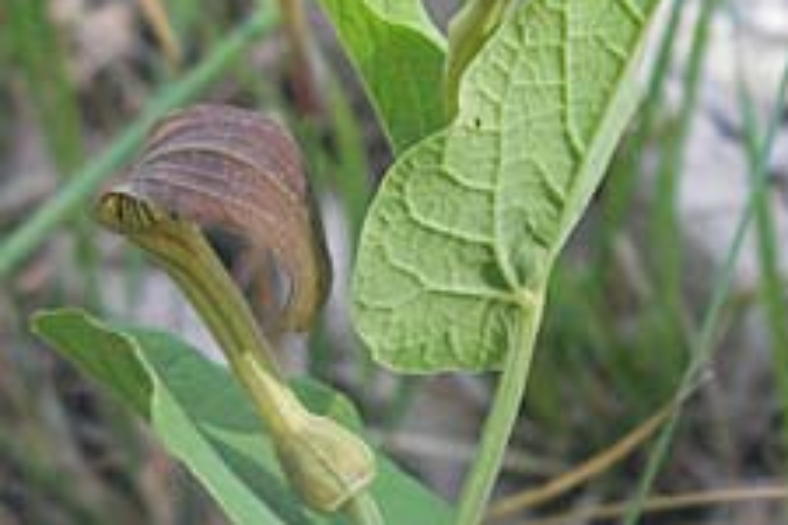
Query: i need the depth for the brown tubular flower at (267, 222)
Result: 24.9 cm
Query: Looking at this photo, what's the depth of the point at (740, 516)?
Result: 41.7 cm
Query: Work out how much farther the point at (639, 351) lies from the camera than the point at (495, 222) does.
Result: 16.1 cm
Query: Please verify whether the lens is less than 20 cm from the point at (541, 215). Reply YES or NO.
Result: NO
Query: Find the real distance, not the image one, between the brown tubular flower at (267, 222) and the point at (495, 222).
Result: 1.8 cm
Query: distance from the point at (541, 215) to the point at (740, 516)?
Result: 16.5 cm
